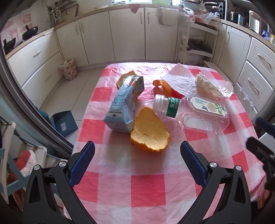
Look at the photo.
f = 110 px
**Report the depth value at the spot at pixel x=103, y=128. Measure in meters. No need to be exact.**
0.21 meters

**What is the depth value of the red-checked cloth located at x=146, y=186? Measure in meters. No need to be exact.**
0.14 meters

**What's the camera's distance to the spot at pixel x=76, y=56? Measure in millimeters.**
1068 millimeters

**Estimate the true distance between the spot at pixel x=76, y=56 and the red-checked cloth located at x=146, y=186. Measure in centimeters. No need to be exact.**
147 centimeters

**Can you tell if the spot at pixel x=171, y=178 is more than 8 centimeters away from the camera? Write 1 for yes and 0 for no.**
1

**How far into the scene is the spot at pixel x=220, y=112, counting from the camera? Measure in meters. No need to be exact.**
0.15 meters

